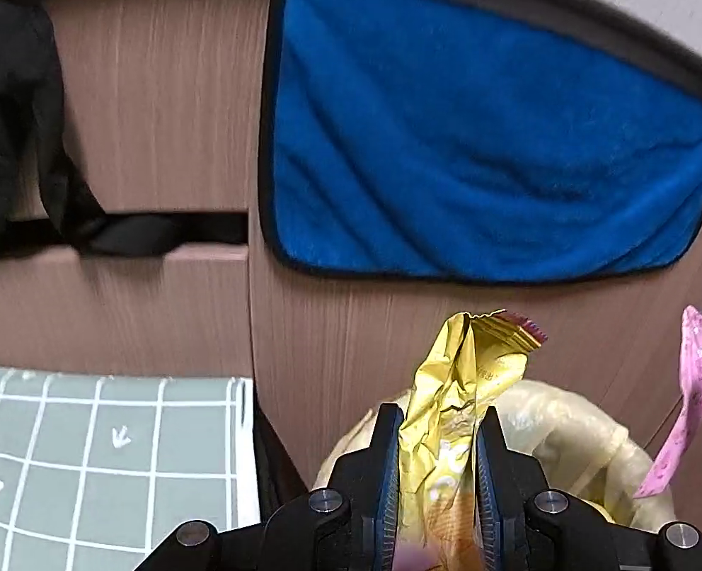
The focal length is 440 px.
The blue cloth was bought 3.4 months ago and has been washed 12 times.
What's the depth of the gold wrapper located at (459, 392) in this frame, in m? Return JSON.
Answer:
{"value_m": 0.115}
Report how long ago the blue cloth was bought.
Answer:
3.4 months ago
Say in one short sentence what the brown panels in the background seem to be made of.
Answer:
They seem to be made of wood or a wood-look laminate.
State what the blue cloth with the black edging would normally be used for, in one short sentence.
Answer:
It is normally used for wiping or drying things.
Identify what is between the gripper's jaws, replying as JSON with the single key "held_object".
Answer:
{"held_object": "shiny yellow wrapper"}
